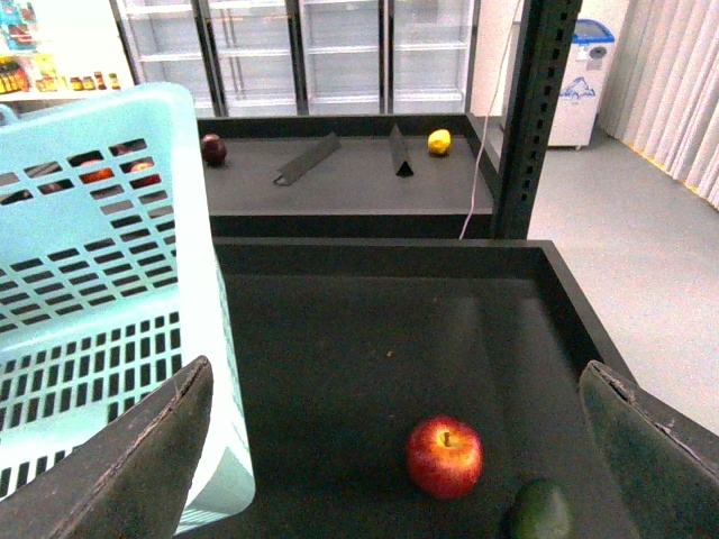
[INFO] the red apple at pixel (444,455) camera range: 46.6 centimetres
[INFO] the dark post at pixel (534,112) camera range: 68.9 centimetres
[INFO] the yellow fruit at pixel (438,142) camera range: 134.9 centimetres
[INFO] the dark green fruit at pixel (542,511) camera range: 42.7 centimetres
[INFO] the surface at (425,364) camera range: 65.4 centimetres
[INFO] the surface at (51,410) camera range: 37.6 centimetres
